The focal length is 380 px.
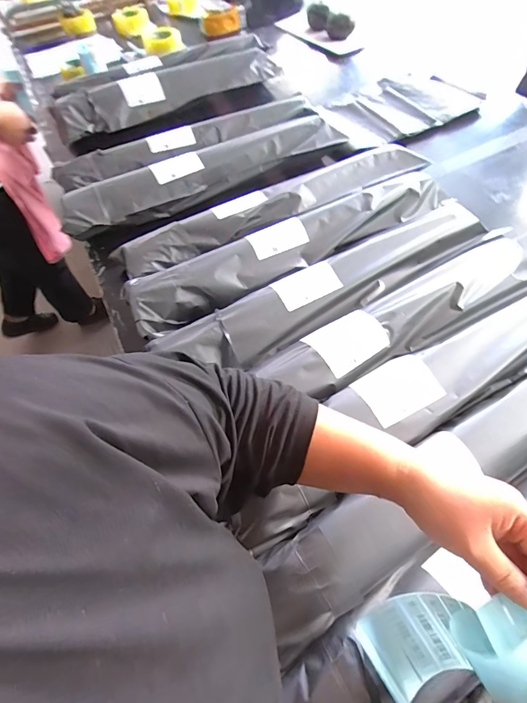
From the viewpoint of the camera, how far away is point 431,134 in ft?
3.265

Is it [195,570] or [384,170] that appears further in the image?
[384,170]

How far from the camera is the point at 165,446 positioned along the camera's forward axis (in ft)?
0.832

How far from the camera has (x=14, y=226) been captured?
3.289ft

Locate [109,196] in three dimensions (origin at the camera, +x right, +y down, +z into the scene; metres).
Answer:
(-0.326, -0.328, 0.796)

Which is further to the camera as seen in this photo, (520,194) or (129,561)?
(520,194)

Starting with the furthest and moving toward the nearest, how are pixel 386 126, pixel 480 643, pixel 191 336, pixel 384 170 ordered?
pixel 386 126 → pixel 384 170 → pixel 191 336 → pixel 480 643

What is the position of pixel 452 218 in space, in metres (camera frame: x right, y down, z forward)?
(0.347, -0.244, 0.689)

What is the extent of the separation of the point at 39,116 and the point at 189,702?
1286 mm

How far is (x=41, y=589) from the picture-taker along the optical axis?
15.7 centimetres

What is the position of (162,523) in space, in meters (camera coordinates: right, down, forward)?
(-0.059, 0.101, 0.221)

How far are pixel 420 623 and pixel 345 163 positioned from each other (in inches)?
31.36

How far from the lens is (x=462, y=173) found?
926 mm

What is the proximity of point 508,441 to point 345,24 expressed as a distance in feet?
4.731

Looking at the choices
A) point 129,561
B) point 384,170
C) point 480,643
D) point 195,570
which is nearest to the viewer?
point 129,561

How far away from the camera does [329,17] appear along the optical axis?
128.3 cm

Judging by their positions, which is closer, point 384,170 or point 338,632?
point 338,632

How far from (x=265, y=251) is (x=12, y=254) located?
36.21 inches

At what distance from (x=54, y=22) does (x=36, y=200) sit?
0.593 metres

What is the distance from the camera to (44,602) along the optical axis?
156mm

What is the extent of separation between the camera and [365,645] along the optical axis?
35.0cm

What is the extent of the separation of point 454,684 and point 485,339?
15.94 inches

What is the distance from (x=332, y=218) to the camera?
28.25 inches
